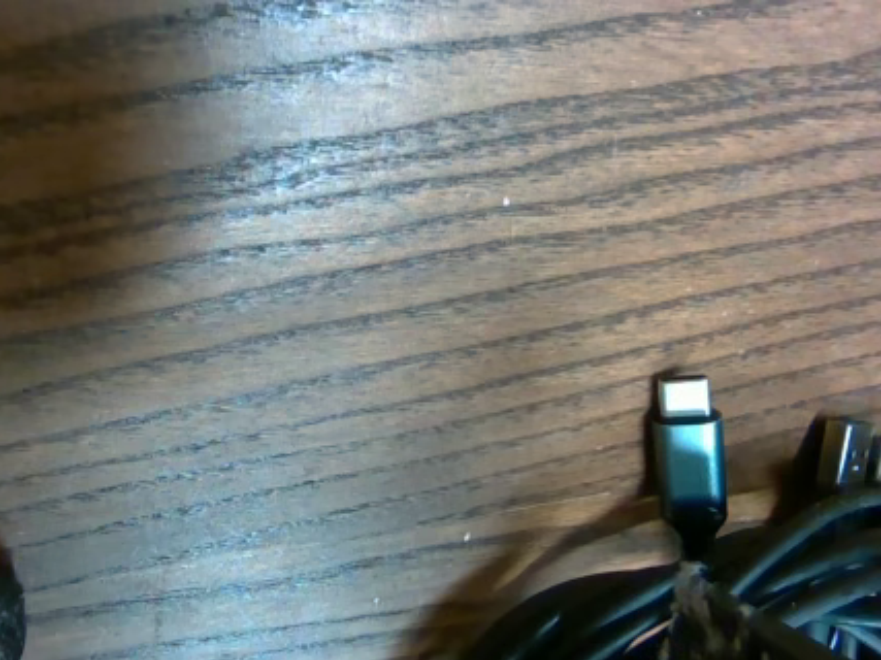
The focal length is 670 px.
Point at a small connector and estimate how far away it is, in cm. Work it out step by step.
Location: (686, 425)
Opposite edges: (655, 469), (723, 464)
Apparent size = sqrt((723 - 655)**2 + (469 - 464)**2) = 68 px
Real size ~ 1.2 cm
Depth = focal length * real size / apparent size = 670 * 1.2 / 68 = 11.8 cm
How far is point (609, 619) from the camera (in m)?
0.11
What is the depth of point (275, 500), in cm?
10.4
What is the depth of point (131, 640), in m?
0.10
